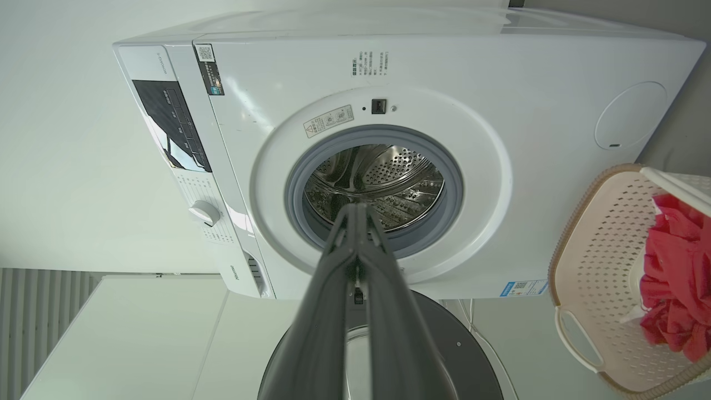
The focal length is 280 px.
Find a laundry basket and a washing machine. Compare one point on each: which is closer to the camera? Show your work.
Laundry basket: at (596, 273), depth ≈ 50.3 cm
Washing machine: at (447, 114), depth ≈ 42.4 cm
Compare the depths: 42.4 < 50.3
Closer: washing machine
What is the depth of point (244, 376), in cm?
109.2
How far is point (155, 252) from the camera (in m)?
1.477
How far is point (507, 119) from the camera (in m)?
0.411
